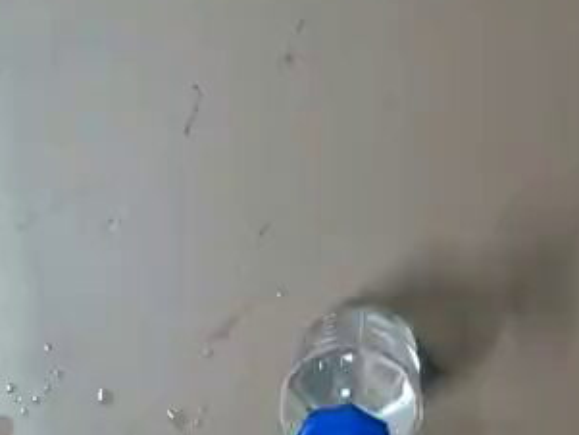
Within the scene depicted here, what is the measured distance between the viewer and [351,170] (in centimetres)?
32.8

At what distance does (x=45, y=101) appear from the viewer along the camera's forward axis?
0.340 m

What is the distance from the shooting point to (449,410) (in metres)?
0.340

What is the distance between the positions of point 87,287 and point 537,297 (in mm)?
205

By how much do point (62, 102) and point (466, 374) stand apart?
0.215m

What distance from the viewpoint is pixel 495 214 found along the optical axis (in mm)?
323

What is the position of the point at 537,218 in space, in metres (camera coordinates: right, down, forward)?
(0.110, 0.000, 0.321)

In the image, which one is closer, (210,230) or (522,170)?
(522,170)

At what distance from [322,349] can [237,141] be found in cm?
9.9

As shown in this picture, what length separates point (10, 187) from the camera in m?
0.348

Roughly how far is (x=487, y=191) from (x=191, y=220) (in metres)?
0.131

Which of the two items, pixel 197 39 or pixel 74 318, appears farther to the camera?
pixel 74 318

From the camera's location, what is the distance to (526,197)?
320 mm

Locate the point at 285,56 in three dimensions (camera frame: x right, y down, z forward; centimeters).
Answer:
(-0.1, -6.7, 32.4)

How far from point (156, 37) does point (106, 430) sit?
0.183 metres

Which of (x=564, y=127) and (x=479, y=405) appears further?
(x=479, y=405)

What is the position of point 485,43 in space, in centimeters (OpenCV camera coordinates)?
(8.2, -7.3, 31.3)

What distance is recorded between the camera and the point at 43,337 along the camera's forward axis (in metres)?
0.358

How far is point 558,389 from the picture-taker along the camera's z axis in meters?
0.332

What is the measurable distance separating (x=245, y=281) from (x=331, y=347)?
2.58 inches

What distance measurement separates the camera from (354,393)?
25.8 cm
